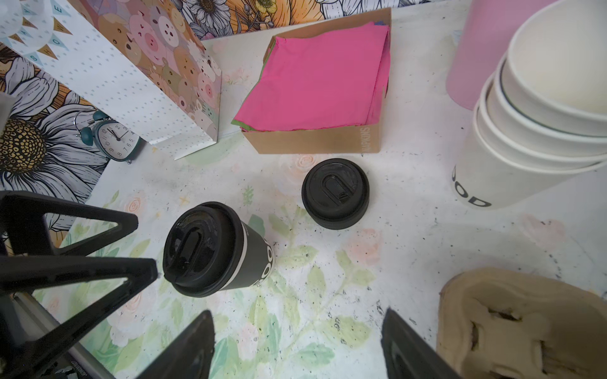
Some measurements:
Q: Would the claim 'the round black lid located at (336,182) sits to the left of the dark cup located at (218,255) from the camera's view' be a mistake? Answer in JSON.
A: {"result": "yes"}
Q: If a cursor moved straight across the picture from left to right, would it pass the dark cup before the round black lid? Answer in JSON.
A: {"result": "yes"}
